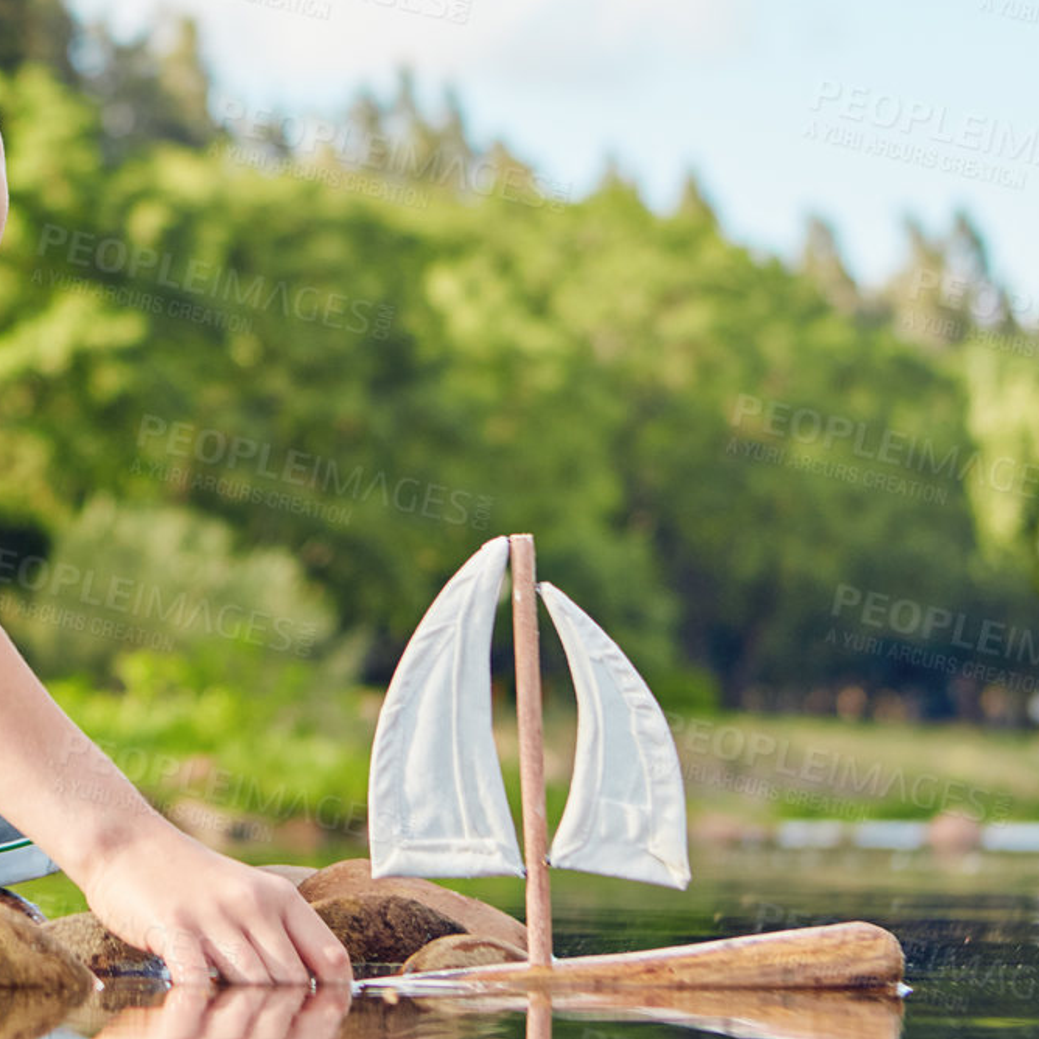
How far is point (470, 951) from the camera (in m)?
2.736
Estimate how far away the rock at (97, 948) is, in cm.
271.1
